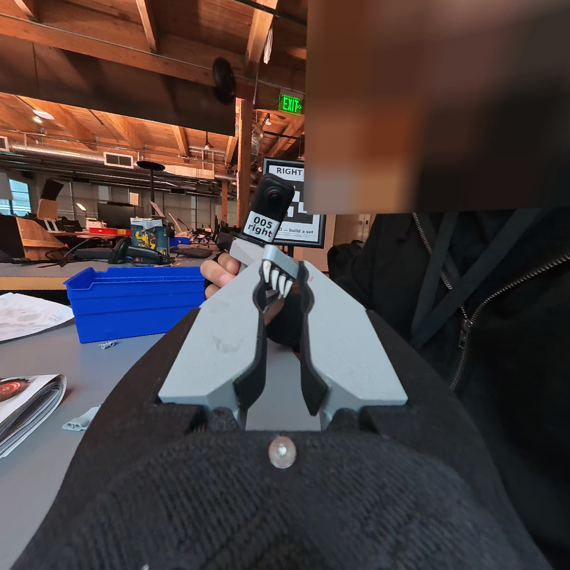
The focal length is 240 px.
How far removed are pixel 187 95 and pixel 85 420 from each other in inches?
178.18

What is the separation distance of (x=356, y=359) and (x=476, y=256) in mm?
245

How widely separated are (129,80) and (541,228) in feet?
15.505

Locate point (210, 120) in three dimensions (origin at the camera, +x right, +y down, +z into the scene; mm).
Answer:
(-1140, -2519, 3666)

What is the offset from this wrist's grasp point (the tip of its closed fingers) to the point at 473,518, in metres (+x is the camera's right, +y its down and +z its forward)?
(0.033, 0.056, -0.111)

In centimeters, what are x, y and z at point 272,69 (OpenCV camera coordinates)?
(-18.5, -317.4, 351.5)

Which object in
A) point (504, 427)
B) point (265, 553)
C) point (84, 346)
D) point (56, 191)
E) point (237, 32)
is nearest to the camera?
point (265, 553)

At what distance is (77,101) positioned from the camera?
10.427 ft

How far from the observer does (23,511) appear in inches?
6.12

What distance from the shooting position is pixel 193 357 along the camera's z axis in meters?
0.075

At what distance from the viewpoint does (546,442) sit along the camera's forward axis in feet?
0.552

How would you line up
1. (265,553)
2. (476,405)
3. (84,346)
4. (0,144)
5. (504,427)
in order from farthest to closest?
(0,144), (84,346), (476,405), (504,427), (265,553)

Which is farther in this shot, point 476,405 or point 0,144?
point 0,144

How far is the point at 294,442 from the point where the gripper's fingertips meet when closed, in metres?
0.112

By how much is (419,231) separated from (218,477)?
0.329 metres

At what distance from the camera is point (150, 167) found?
3.689 meters

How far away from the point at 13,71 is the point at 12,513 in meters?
5.045

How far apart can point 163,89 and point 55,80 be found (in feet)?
4.155

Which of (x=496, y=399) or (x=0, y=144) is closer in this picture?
(x=496, y=399)

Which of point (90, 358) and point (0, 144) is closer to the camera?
point (90, 358)

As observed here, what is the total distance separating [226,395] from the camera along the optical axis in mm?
66

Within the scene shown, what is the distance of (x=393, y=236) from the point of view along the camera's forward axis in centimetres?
34.2

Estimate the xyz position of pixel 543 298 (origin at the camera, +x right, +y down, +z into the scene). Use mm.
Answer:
(196, 10, 181)

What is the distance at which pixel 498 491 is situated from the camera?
0.048 meters

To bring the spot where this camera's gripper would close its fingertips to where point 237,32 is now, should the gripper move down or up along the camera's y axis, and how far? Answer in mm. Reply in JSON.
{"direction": "up", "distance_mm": 3257}

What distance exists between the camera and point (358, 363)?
0.240ft

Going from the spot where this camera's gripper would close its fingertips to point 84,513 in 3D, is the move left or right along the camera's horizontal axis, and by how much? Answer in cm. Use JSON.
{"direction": "left", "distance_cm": 3.5}
